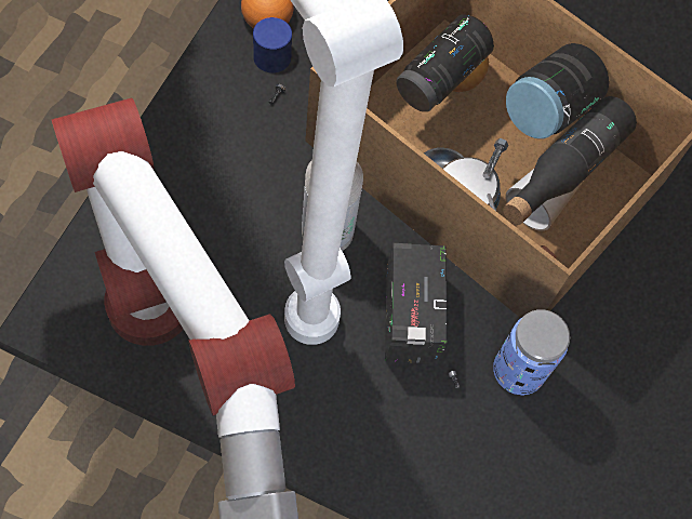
(1) depth of the point at column 408, row 266
Answer in a sentence.
Solution: Measured from the camera, the point at column 408, row 266 is 1.28 metres away.
(2) What's the depth to the point at column 284, row 0? Answer in a sentence.
Solution: The point at column 284, row 0 is at a depth of 1.45 metres.
(3) Could you estimate how far the bottle at column 574, row 156 is from the camera? Answer in a sentence.
Solution: The bottle at column 574, row 156 is at a depth of 1.29 metres.
(4) How much is the distance from the point at column 284, row 0 to the jar at column 557, row 91? Answer in a sentence.
Solution: The direct distance between the point at column 284, row 0 and the jar at column 557, row 91 works out to 0.41 metres.
(5) Check if the point at column 201, row 0 is closer to camera than the jar at column 557, row 91. (yes/no)
Solution: No.
